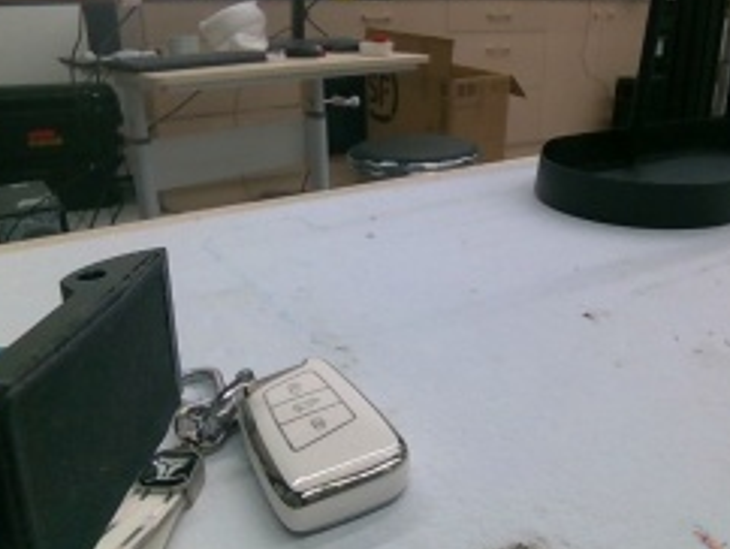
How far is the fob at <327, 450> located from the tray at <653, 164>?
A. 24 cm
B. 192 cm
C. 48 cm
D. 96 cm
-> C
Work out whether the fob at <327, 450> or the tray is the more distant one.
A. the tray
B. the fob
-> A
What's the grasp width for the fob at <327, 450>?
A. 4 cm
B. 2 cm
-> A
